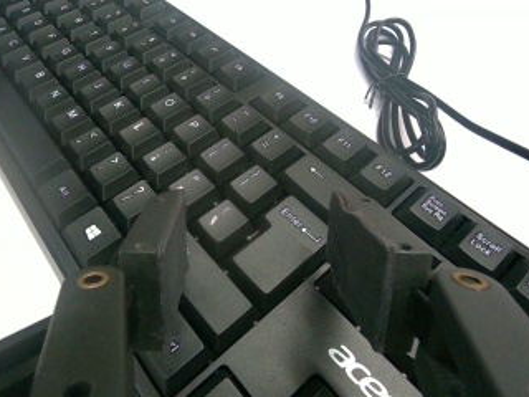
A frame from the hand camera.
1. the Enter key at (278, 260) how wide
20 millimeters
